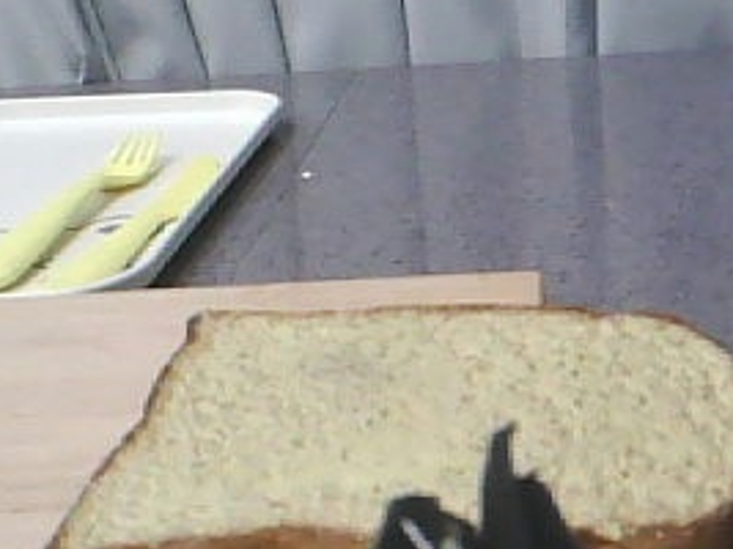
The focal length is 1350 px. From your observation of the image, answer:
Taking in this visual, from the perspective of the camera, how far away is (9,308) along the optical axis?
430 millimetres

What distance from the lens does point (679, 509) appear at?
0.257 metres

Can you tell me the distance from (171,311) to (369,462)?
0.477 feet

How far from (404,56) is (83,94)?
0.598 ft

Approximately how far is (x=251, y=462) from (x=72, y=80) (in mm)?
550

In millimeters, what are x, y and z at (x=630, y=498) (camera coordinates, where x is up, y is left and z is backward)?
(-44, -51, -262)

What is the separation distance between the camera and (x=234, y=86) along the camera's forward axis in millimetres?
759

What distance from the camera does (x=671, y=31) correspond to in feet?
2.417

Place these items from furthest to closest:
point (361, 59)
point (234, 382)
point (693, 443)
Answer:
1. point (361, 59)
2. point (234, 382)
3. point (693, 443)

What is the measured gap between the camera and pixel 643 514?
0.257 m

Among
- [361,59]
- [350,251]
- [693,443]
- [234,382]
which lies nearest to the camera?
[693,443]

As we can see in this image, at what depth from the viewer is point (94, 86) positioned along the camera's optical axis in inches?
31.16

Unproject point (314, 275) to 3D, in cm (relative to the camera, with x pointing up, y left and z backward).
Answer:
(0.0, 1.8, -47.9)

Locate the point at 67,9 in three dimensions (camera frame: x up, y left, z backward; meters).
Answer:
(0.152, 0.171, -0.782)

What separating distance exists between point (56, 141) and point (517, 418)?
1.395 feet

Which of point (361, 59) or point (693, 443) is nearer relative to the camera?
point (693, 443)

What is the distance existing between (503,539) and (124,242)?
415mm

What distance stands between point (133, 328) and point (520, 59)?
1.347ft

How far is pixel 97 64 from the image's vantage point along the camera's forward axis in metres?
0.801

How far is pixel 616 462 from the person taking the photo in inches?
10.82

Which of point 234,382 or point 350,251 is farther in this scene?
point 350,251

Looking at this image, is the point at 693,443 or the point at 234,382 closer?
the point at 693,443

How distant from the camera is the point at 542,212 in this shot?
51.8cm
